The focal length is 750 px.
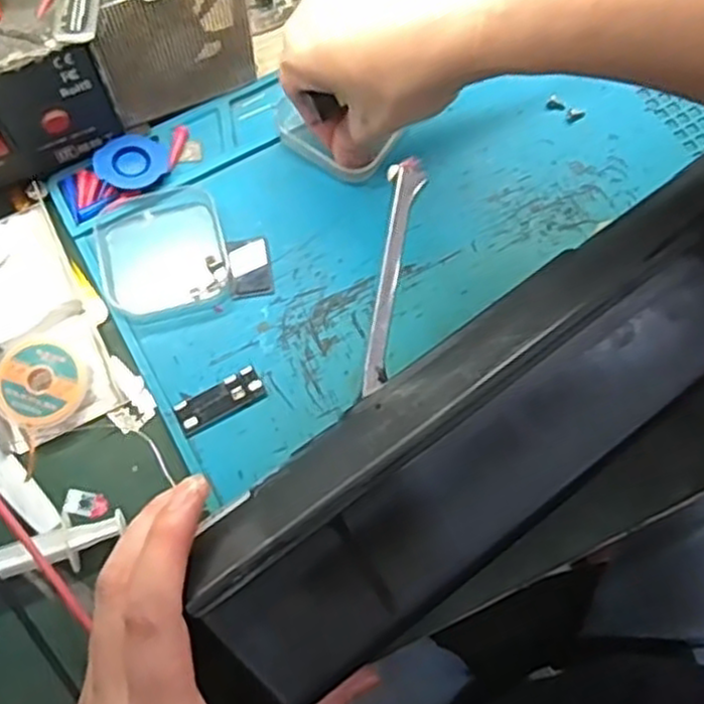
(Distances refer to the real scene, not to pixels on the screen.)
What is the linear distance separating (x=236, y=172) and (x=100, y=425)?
15.2 cm

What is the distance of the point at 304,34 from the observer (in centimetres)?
31.8

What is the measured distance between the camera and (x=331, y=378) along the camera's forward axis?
365mm

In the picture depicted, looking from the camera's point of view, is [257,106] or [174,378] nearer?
[174,378]

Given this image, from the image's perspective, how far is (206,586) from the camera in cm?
26.2

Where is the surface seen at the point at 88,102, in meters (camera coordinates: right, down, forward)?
(-0.131, -0.124, 0.362)

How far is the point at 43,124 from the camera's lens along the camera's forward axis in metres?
0.360

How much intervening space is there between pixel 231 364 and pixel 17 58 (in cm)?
16.8

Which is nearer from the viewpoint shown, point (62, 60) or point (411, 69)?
point (411, 69)

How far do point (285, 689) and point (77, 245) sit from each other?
0.243m

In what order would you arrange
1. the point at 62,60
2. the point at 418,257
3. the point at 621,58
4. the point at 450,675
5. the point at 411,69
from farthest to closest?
the point at 450,675 > the point at 418,257 > the point at 62,60 > the point at 411,69 > the point at 621,58

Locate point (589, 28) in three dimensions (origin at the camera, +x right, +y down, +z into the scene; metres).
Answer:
(0.084, -0.115, 0.266)

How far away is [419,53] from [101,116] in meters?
0.176

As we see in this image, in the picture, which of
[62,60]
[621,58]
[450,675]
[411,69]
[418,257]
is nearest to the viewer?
[621,58]

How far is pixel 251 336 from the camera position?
372 mm

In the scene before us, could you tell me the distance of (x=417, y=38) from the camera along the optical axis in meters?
0.288

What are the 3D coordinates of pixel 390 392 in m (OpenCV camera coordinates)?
(0.015, 0.016, 0.300)

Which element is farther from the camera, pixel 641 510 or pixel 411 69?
pixel 641 510

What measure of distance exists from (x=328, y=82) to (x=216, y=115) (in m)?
0.108

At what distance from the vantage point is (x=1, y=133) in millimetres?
355

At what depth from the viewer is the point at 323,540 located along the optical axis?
0.889 feet

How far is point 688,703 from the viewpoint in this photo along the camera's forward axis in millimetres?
380
